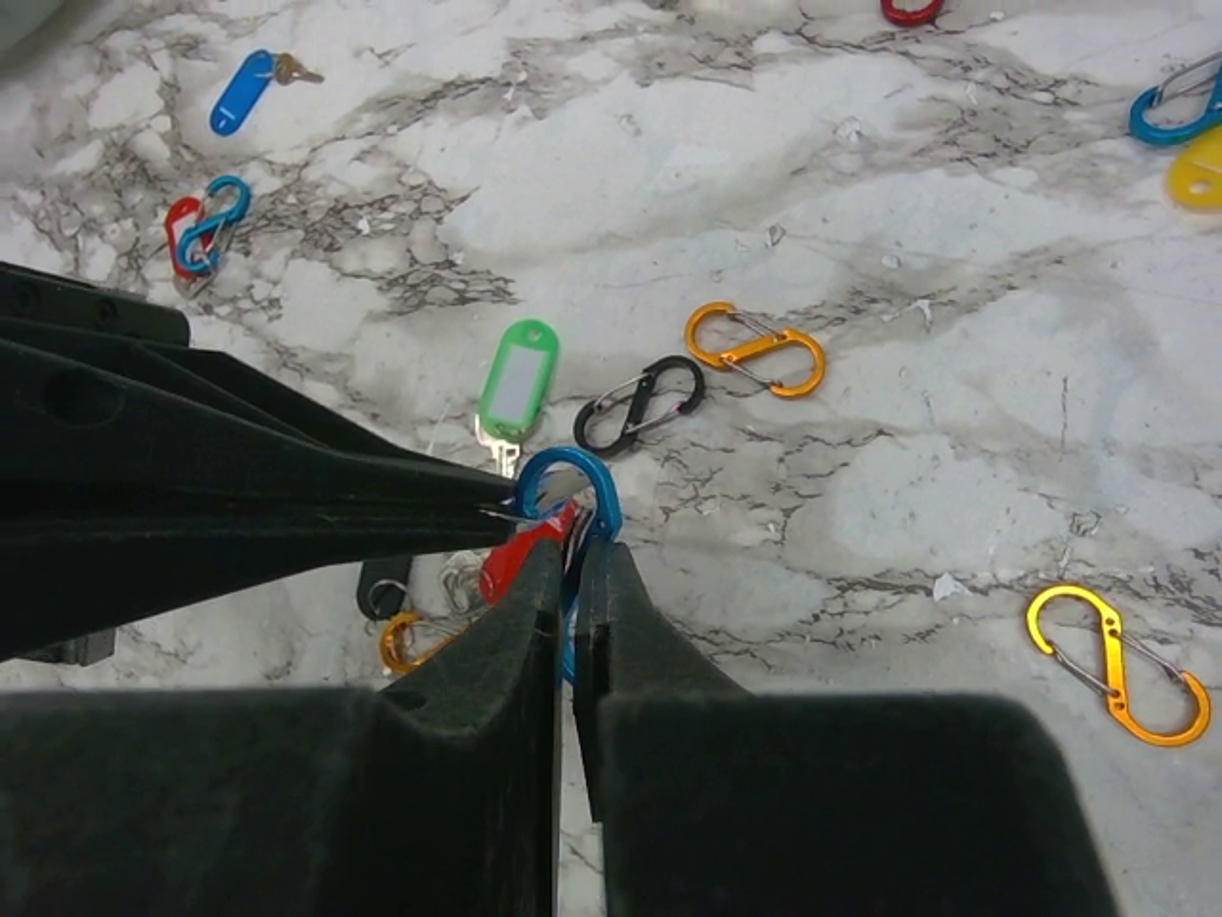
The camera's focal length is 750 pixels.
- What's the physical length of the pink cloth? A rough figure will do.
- I can't tell, because I don't see any pink cloth.
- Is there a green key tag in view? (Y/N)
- Y
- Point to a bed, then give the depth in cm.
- I can't find the bed in this picture.
